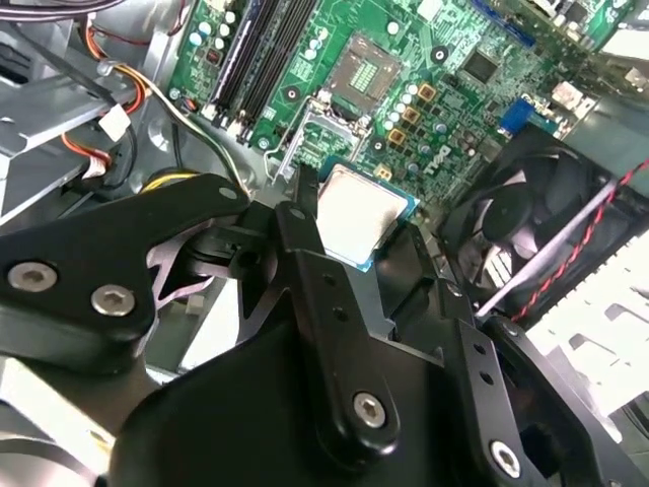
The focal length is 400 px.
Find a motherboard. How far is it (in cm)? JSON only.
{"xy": [413, 90], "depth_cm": 28.1}
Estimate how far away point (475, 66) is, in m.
0.277
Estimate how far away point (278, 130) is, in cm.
30.3
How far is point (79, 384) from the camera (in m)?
0.063
